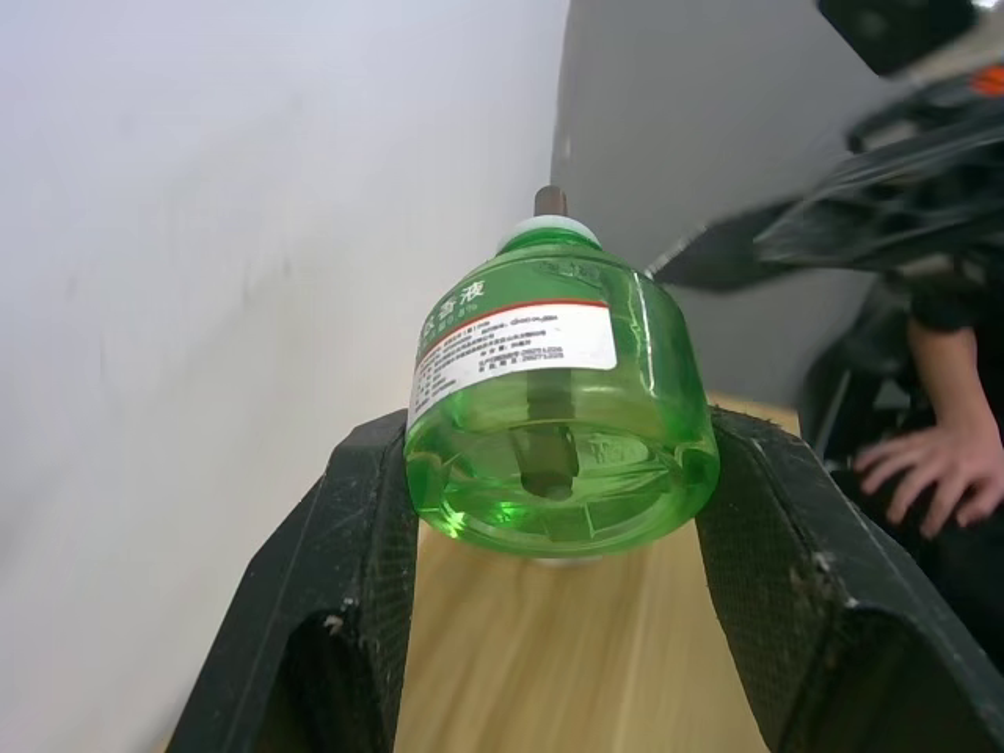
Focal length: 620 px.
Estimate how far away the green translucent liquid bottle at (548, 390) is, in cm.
8.2
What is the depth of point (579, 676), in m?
0.32
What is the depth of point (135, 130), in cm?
20.0
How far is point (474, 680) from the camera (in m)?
0.32
